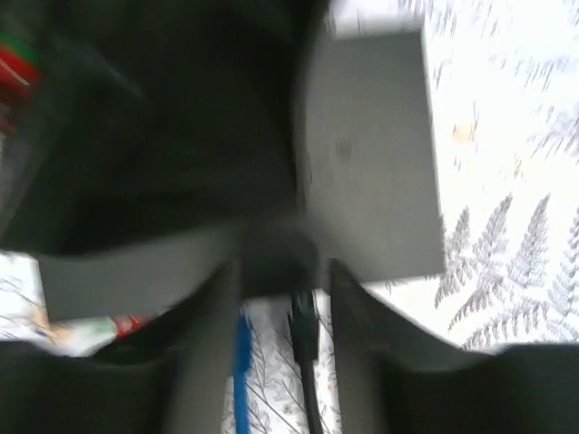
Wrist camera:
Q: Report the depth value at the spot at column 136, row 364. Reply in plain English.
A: Somewhere near 2.4 inches.
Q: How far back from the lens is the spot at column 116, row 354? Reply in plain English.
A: 2.8 inches, roughly.
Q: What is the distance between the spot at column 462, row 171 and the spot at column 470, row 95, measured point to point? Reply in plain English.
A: About 1.3 inches.
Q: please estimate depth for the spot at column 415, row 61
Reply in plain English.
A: 6.5 inches.
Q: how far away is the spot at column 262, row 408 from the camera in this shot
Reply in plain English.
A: 7.9 inches from the camera.
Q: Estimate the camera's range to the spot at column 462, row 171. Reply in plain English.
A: 7.7 inches from the camera.
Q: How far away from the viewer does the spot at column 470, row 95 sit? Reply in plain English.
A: 7.5 inches from the camera.
